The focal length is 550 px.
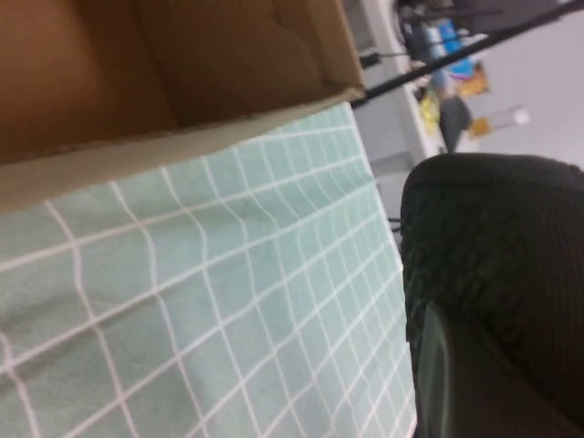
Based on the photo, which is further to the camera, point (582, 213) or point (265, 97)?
point (265, 97)

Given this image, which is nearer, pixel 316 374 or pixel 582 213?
pixel 582 213

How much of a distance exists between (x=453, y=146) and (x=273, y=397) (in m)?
1.217

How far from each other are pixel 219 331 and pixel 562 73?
2.128 m

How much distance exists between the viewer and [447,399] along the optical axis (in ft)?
0.253

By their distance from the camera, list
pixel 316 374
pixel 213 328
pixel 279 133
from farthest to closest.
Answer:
pixel 279 133 > pixel 316 374 > pixel 213 328

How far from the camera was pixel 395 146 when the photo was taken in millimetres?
2013

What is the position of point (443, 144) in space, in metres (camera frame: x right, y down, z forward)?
(0.384, -0.204, 1.376)

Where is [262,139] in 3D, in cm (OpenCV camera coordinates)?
(-2.2, -7.3, 46.1)

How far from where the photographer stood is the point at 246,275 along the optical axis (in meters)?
0.381

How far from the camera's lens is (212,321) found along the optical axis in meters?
0.336

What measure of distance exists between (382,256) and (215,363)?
366 mm

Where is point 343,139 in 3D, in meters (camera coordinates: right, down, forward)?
(0.064, -0.102, 0.644)

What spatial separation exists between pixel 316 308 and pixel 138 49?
247 millimetres

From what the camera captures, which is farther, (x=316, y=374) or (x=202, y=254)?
(x=316, y=374)

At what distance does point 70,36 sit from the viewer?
0.968ft

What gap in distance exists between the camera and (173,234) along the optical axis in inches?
12.71

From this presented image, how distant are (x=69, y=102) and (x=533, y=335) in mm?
257

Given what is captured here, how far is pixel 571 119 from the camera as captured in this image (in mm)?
2089

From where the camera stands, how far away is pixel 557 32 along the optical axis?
6.739ft

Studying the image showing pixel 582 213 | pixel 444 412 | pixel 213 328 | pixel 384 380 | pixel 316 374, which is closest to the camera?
pixel 444 412

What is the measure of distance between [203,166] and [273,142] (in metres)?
0.120

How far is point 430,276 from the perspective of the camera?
0.124 metres
